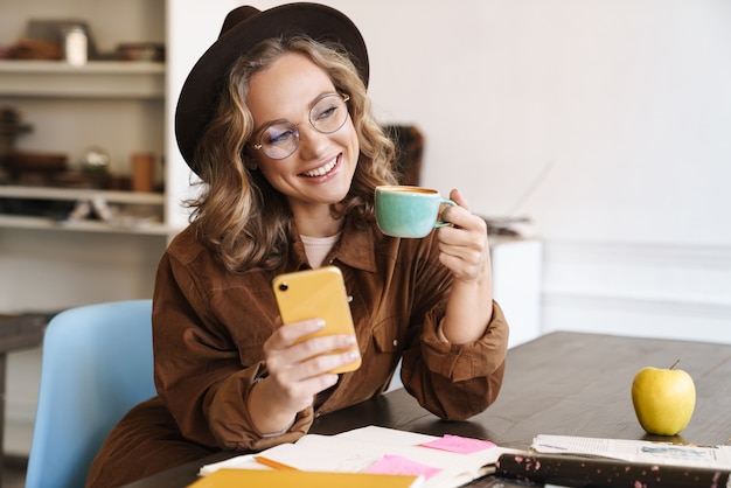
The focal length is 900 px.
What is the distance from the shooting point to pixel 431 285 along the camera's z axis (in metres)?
1.78

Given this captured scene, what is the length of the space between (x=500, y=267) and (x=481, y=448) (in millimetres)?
2402

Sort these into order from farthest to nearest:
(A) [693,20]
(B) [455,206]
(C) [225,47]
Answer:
(A) [693,20]
(C) [225,47]
(B) [455,206]

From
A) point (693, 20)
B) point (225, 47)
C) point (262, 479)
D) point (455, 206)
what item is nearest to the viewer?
point (262, 479)

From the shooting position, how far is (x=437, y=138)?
13.9 feet

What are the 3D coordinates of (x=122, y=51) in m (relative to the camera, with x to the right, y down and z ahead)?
(-1.15, -0.91, 4.26)

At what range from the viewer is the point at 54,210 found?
440 cm

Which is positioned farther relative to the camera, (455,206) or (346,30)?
(346,30)

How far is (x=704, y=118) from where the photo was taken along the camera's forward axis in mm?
3746

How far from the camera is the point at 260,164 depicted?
1746 mm

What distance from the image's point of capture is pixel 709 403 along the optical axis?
65.6 inches

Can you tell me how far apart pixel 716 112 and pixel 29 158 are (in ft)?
10.7

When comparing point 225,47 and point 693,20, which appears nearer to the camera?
point 225,47

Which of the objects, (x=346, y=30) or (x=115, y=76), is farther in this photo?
(x=115, y=76)

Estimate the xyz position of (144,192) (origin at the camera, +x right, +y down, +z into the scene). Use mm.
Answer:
(-1067, -251, 4352)

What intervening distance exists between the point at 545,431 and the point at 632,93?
2.72 meters

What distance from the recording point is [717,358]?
2082 millimetres

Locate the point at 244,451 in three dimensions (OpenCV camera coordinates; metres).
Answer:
(-0.19, 0.32, 1.39)

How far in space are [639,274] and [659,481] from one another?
2.91 meters

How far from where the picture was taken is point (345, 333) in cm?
121

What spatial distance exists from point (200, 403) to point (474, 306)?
1.64ft

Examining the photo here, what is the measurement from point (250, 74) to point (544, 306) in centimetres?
268

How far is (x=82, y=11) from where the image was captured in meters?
4.61
